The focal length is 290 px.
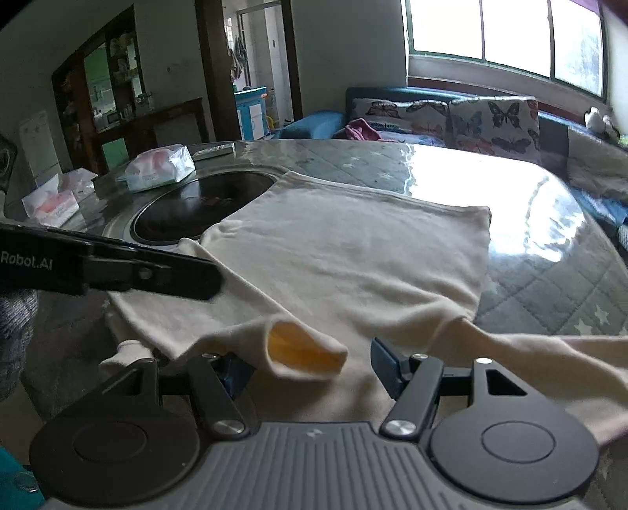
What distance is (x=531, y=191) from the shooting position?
36.3 cm

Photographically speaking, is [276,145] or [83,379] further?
[276,145]

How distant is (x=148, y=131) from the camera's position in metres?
2.297

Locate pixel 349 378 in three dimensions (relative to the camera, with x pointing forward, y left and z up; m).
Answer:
(0.161, -0.020, -0.062)

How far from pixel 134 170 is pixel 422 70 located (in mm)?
2465

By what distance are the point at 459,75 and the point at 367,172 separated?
2.353 m

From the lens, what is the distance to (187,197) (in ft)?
1.425

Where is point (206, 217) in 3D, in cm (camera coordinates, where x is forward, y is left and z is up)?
(36.8, 14.6, 7.3)

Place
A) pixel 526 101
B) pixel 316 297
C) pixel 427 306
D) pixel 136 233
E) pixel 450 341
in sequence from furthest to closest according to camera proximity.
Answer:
1. pixel 526 101
2. pixel 136 233
3. pixel 316 297
4. pixel 427 306
5. pixel 450 341

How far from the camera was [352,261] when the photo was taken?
0.810 ft

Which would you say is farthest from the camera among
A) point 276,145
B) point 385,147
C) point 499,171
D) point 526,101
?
point 526,101

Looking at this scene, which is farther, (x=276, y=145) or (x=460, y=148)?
(x=460, y=148)

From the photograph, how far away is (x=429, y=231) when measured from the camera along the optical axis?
27.5cm

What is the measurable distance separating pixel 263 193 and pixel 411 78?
2.123 m

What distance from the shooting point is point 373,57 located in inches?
61.03

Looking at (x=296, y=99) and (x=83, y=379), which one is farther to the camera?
(x=296, y=99)

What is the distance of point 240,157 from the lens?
0.569m

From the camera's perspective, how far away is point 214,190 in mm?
443

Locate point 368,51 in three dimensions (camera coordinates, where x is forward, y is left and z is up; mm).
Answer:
(1532, -362, 1488)

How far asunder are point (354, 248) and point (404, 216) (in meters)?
0.083

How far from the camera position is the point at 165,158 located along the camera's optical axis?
1.485ft

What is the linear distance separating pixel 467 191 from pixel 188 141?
267.9cm

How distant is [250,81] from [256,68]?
0.939ft
